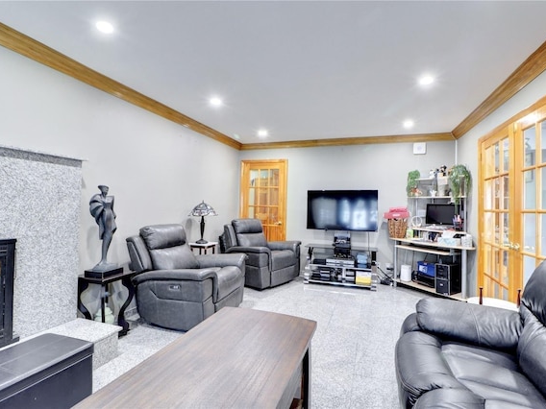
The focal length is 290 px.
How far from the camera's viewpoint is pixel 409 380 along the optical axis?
130 cm

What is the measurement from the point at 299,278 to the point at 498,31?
418 cm

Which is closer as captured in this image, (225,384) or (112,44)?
(225,384)

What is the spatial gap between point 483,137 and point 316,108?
6.83 ft

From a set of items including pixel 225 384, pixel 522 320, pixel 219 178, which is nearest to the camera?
pixel 225 384

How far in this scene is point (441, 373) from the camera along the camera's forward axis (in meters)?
1.29

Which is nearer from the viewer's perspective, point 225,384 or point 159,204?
point 225,384

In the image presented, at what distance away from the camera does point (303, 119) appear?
4162 mm

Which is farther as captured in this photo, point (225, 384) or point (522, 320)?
point (522, 320)

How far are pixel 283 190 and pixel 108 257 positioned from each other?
11.0 ft

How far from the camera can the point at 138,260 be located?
9.67 feet

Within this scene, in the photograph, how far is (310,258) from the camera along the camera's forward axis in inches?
196

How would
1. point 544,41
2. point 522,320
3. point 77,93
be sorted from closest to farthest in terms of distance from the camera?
point 522,320, point 544,41, point 77,93

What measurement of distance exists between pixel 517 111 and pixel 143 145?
4.03 m

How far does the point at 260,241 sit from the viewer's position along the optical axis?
4.92 metres

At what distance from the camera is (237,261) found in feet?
11.7

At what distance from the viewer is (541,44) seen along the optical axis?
2195 mm

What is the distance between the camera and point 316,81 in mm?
2903

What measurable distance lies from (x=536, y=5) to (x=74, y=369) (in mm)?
3648

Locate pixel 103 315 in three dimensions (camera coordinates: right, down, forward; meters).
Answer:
(-1.52, 1.00, 2.57)

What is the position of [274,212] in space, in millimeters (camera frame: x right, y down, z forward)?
(31, 164, 5730)

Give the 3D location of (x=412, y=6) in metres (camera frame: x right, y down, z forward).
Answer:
(0.88, -1.25, 1.79)

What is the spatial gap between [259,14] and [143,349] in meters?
2.78
